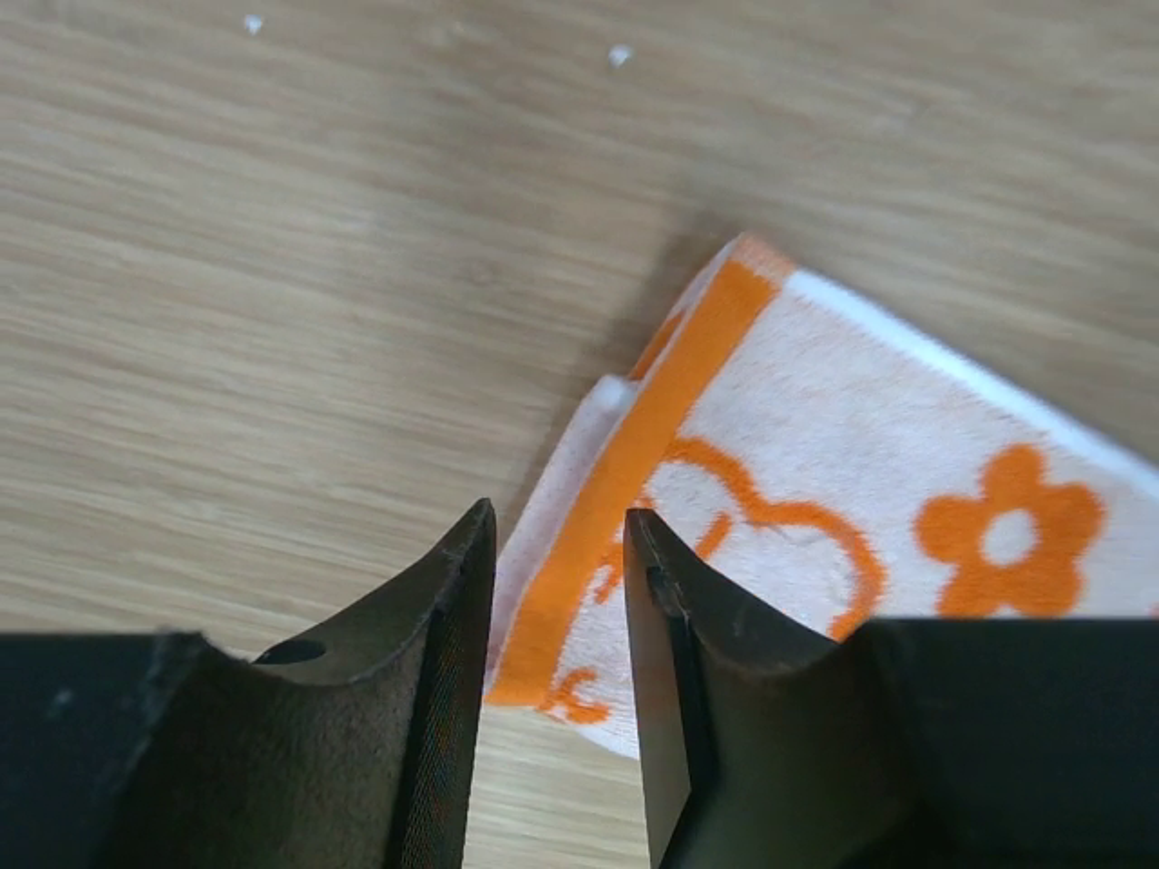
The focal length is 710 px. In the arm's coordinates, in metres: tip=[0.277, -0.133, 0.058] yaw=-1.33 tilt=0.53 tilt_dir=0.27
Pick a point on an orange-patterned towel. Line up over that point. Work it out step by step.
Orange-patterned towel: at (839, 460)
Spot straight below the gripper: (569, 459)
Gap right in the picture ~ 0.068 m
Gap up in the picture ~ 0.003 m
Picture right, in the arm's axes = (cos(yaw), sin(yaw)) = (cos(-1.33), sin(-1.33)) = (0.238, -0.971)
Picture up, in the arm's axes = (-sin(yaw), cos(yaw)) = (0.971, 0.238)
Move = gap right * picture right + gap up * picture up = 0.068 * (0.238, -0.971) + 0.003 * (0.971, 0.238) = (0.019, -0.065) m
Goal = tip + move = (0.277, -0.133) + (0.019, -0.065) = (0.296, -0.198) m
Length of the move = sqrt(0.019**2 + (-0.065)**2) = 0.068 m
Lined up before the move (within 0.02 m)? 0.068 >= 0.02, so no
